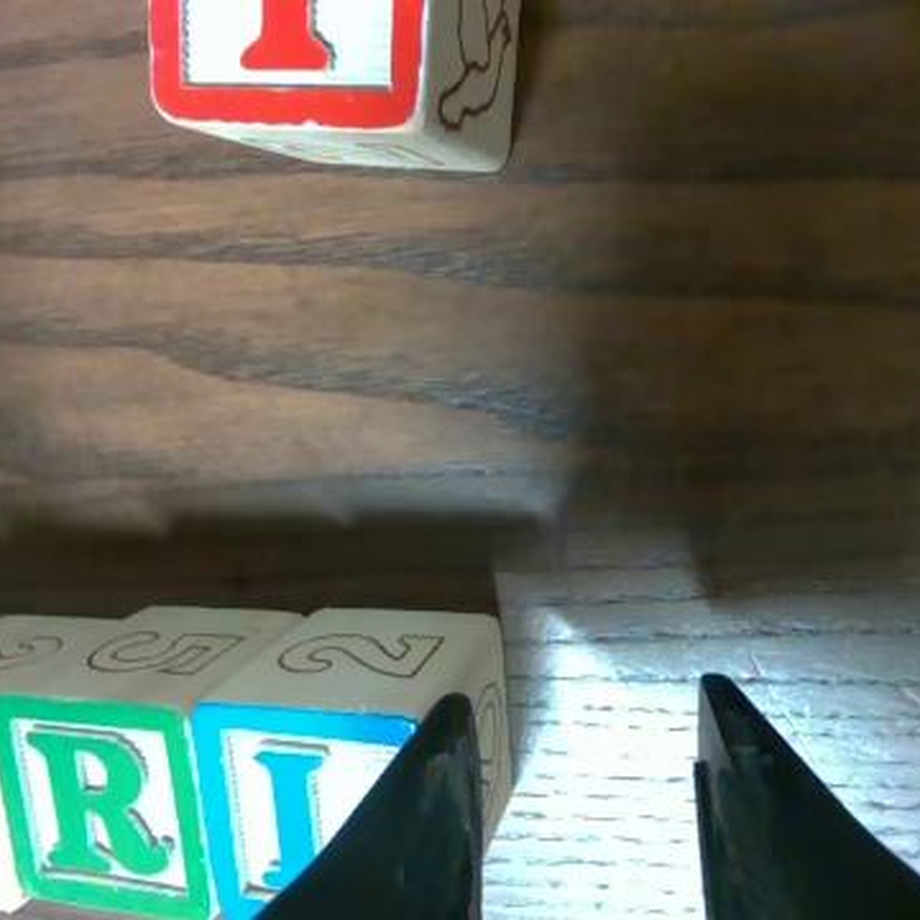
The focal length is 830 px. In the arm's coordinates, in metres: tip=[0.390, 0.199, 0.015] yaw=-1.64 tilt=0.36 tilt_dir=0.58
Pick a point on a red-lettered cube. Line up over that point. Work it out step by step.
Red-lettered cube: pixel (325, 62)
Where the gripper would land: (596, 678)
Error right in the picture: about -0.021 m
Error up in the picture: about 0.074 m
Picture right, in the arm's axes = (cos(yaw), sin(yaw)) = (cos(-1.64), sin(-1.64)) = (-0.069, -0.998)
Picture up, in the arm's axes = (-sin(yaw), cos(yaw)) = (0.998, -0.069)
Move = error right * picture right + error up * picture up = -0.021 * (-0.069, -0.998) + 0.074 * (0.998, -0.069) = (0.075, 0.016) m
Target = tip + move = (0.390, 0.199) + (0.075, 0.016) = (0.465, 0.215) m
Length of the move = sqrt(0.075^2 + 0.016^2) = 0.077 m
Lined up to begin with (within 0.02 m)? 0.077 >= 0.02, so no
